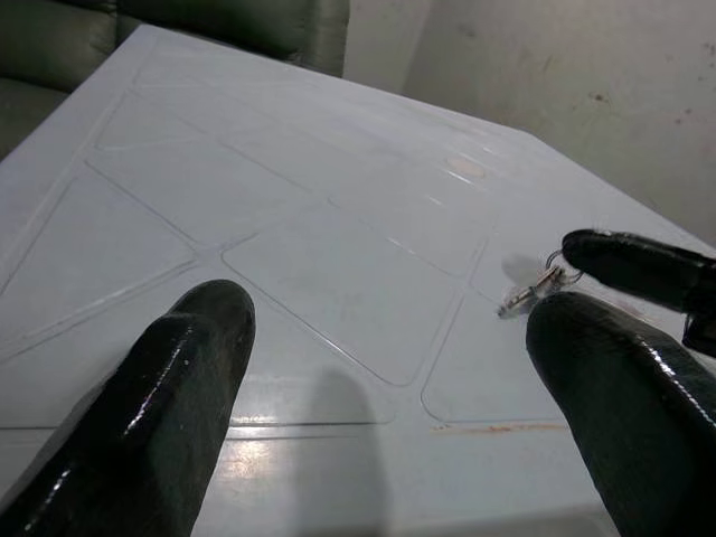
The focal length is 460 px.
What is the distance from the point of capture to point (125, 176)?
25.4 centimetres

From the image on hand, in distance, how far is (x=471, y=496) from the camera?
0.138 meters

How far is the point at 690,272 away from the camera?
0.214 metres

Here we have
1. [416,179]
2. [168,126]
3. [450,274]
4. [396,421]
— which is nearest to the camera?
[396,421]

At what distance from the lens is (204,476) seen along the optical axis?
7.7cm

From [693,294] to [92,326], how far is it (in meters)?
0.254

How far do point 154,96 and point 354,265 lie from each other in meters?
0.276

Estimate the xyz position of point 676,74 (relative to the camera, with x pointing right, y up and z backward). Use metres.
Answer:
(0.651, 0.389, -0.938)

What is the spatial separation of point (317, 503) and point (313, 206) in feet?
0.668

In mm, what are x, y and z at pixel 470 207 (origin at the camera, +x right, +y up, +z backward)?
(96, 49, -403)

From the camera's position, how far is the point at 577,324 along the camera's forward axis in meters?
0.086

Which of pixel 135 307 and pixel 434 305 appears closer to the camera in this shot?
pixel 135 307

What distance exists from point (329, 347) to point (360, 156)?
0.948 feet

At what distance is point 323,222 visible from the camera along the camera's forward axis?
280 millimetres

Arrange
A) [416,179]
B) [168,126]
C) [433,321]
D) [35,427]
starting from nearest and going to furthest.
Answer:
[35,427]
[433,321]
[168,126]
[416,179]

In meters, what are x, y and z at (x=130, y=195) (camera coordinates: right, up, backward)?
(-0.120, 0.035, -0.236)

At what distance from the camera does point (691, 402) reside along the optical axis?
61mm

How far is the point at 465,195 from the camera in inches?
16.94

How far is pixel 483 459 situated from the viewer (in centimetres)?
15.3

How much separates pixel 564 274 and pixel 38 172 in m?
0.322

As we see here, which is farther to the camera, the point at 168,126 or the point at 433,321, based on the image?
the point at 168,126

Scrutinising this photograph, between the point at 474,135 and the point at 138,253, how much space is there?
64.3 centimetres

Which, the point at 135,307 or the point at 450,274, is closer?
the point at 135,307
